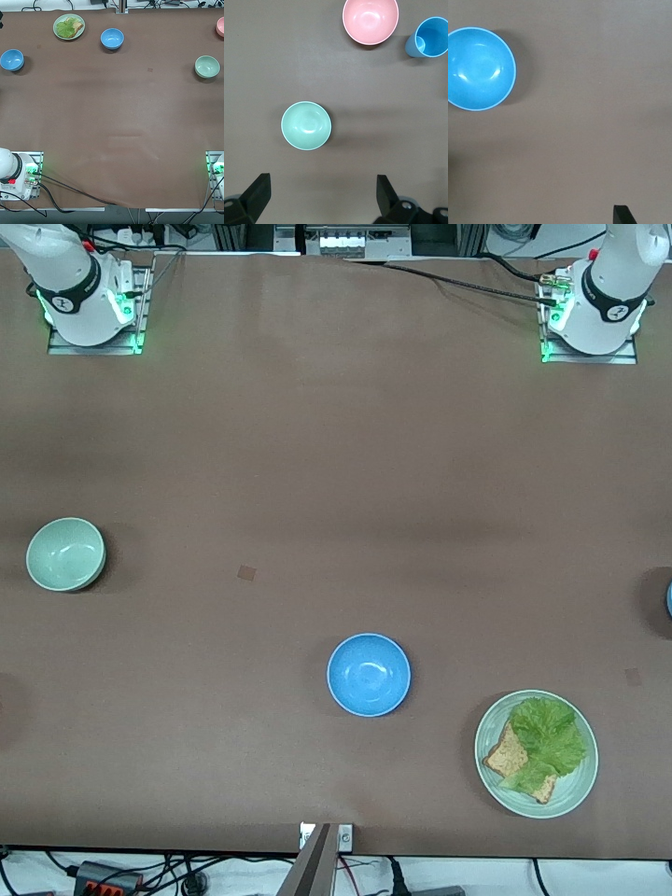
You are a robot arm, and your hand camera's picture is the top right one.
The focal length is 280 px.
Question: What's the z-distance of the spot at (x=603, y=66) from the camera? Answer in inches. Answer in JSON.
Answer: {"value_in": 20.2}

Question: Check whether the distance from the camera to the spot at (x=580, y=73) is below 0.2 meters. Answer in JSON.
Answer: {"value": false}

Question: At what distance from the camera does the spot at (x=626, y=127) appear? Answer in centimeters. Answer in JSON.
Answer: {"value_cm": 54.6}

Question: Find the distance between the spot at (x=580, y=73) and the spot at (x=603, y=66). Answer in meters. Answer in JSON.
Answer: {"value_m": 0.045}

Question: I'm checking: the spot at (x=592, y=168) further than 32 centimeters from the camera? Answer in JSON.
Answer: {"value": true}

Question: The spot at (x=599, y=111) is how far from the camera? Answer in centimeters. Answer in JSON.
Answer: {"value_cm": 53.4}

